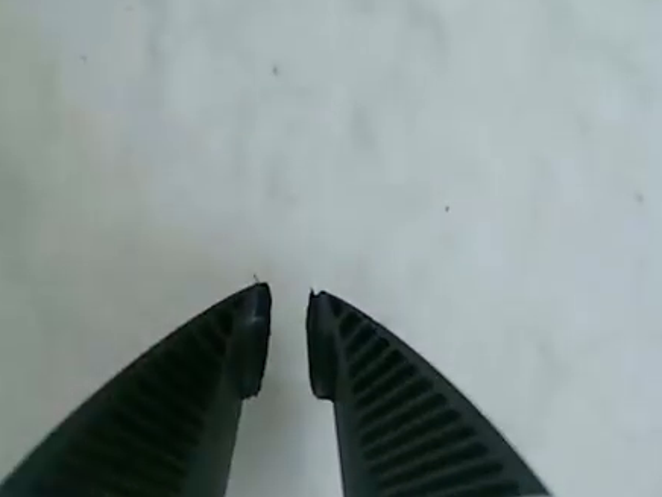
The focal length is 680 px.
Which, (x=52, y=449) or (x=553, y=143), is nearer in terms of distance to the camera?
(x=52, y=449)

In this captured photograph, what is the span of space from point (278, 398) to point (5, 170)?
78mm

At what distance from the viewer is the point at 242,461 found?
0.477ft

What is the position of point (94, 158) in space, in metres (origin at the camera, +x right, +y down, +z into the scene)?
(-0.052, -0.020, 0.150)

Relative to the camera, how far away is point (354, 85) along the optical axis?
151mm

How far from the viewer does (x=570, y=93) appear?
0.490 feet

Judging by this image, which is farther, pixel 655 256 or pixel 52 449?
pixel 655 256

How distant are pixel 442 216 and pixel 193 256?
55mm

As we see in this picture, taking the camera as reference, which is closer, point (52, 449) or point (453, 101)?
point (52, 449)

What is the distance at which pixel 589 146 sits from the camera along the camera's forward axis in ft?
0.488

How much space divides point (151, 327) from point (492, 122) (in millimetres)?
87

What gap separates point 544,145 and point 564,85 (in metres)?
0.014

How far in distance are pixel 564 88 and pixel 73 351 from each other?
120 mm

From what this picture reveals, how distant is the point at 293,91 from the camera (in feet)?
0.495

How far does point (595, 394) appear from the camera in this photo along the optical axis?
0.146 m

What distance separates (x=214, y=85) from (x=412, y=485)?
9.8 cm

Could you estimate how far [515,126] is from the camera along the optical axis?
0.149 m

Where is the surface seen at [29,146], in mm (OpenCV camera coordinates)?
(-67, -23, 151)

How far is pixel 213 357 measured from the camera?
0.114 metres

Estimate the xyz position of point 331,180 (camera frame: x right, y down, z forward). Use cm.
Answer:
(0.0, -1.5, 15.0)

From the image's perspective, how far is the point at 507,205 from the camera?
148 mm
